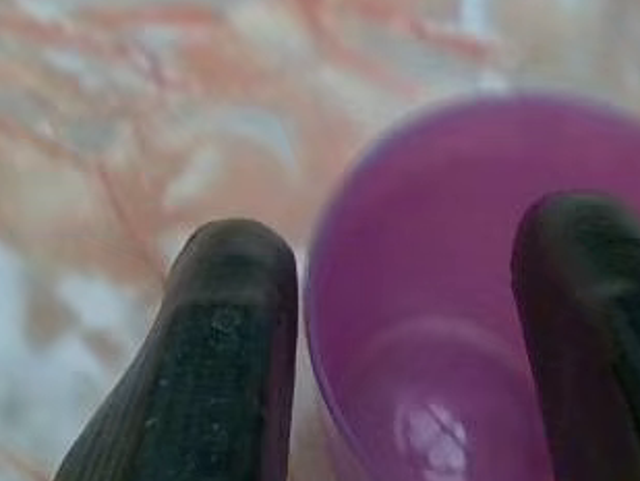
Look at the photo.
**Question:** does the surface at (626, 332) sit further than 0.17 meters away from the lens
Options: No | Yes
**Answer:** No

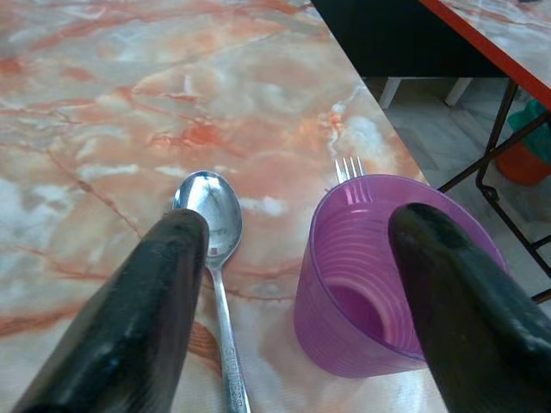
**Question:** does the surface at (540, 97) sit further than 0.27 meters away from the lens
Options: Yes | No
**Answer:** Yes

